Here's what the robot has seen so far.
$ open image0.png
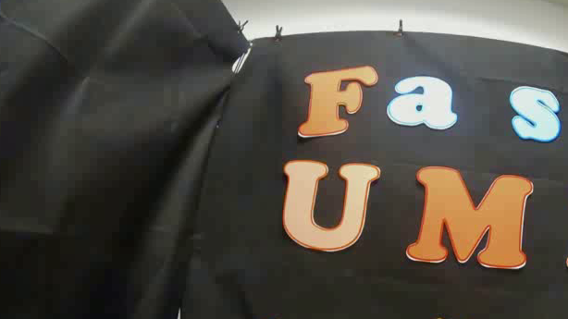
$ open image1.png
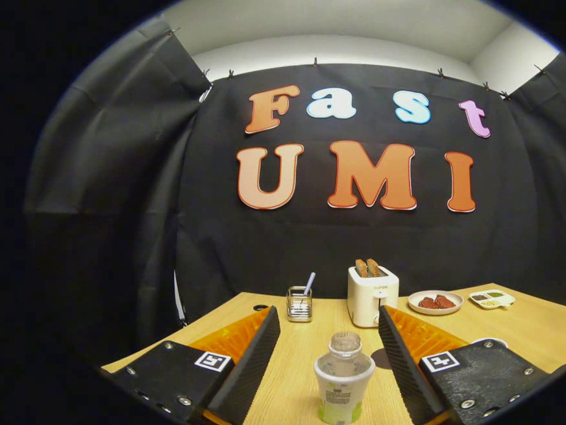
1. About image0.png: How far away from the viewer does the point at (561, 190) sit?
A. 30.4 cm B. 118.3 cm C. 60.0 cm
C
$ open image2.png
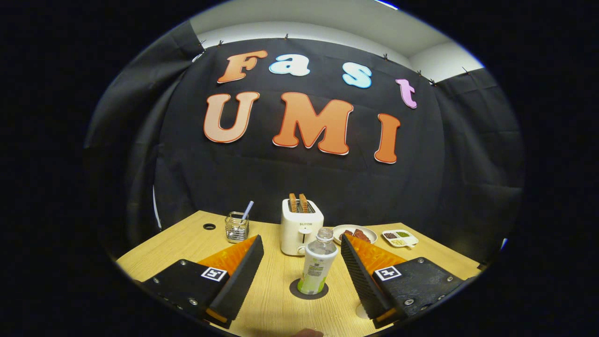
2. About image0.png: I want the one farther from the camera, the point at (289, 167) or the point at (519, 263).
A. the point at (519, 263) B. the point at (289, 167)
B
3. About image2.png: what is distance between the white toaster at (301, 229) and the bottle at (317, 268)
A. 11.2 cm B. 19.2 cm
B
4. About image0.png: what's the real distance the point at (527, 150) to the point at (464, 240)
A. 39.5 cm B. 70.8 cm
A
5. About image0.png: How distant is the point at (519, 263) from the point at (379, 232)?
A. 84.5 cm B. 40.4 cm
B
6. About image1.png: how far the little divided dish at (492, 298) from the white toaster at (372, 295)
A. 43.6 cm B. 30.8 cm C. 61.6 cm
A
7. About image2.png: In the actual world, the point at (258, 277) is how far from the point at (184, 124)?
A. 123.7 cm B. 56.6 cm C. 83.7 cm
C
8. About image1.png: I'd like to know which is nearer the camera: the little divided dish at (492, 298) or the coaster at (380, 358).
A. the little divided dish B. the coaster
B
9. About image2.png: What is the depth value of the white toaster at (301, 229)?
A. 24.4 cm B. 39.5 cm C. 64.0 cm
B
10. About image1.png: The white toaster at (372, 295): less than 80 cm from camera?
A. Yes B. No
A
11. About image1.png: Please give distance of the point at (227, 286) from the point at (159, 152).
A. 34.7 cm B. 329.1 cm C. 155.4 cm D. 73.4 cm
D
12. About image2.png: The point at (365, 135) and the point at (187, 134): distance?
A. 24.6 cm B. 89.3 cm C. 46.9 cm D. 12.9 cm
B
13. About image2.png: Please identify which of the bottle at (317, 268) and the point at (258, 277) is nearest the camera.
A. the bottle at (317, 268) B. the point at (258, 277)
A
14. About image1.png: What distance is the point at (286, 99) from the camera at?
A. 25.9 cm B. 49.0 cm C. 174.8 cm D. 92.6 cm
D
